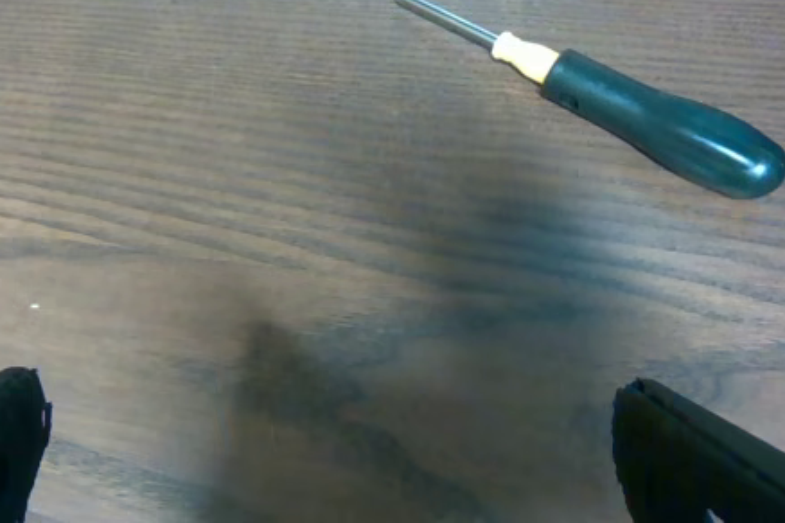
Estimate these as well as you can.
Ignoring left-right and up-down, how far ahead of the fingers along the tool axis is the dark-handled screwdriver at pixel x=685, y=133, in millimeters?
102 mm from the fingertips.
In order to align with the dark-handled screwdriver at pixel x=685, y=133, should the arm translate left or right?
I'm going with right.
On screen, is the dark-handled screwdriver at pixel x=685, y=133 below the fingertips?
No.
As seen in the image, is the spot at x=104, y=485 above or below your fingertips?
The spot at x=104, y=485 appears below the fingertips in the image.
